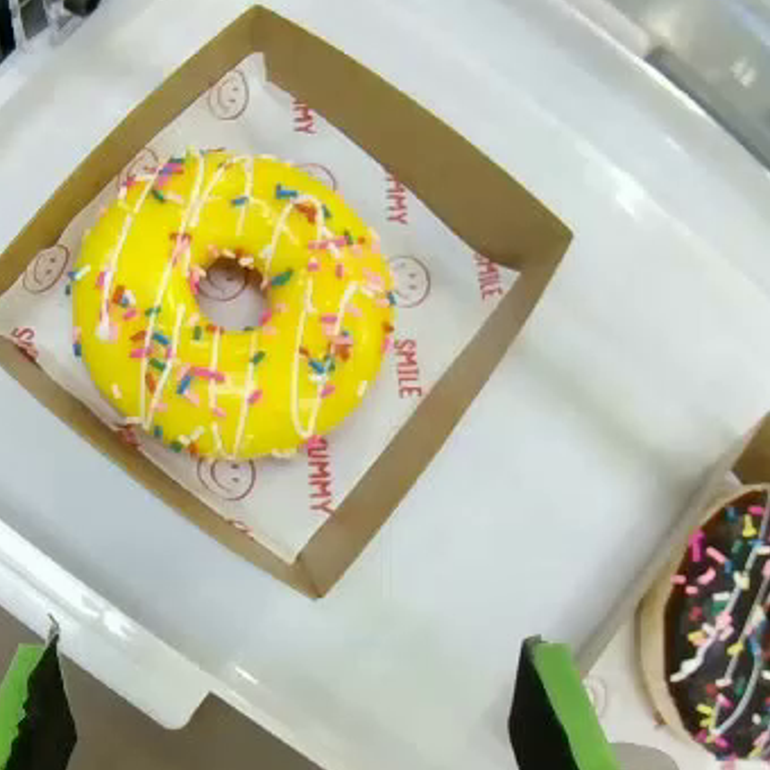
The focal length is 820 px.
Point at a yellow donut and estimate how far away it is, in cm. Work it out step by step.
Pixel: (218, 392)
Endpoints: (99, 218), (361, 393)
Size in pixels = √((361 - 99)² + (393 - 218)²) = 315 px
Physical size ≈ 8.9 cm
Depth = focal length × physical size / size in pixels = 820 × 8.9 / 315 = 23.2 cm
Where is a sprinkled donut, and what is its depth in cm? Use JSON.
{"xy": [757, 626], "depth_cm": 22.4}
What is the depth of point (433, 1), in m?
0.285
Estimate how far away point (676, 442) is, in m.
0.270
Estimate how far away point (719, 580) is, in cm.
22.6
